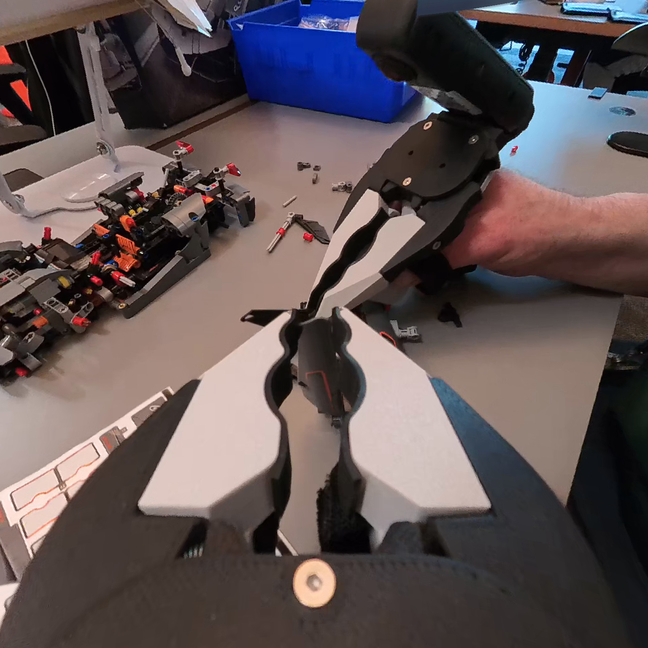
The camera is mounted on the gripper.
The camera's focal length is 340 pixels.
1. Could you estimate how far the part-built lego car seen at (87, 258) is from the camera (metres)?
0.274 m
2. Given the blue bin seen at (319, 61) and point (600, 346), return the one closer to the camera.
point (600, 346)
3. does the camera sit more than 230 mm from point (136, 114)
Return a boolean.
true
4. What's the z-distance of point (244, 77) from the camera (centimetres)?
63.3 cm
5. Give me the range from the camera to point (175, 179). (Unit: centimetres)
39.3 cm
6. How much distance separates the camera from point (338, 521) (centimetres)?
17.9 cm
